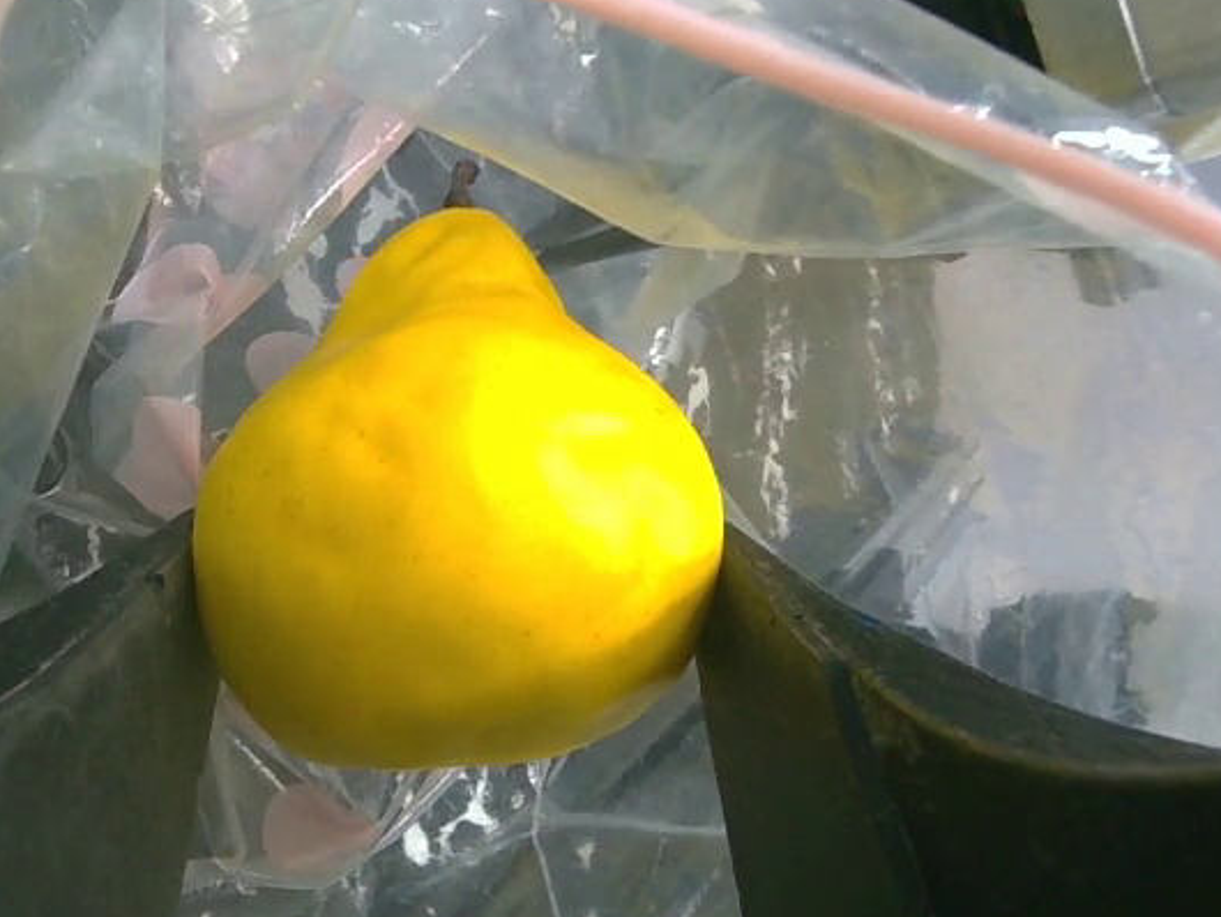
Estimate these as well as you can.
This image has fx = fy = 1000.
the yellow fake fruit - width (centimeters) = 6.5
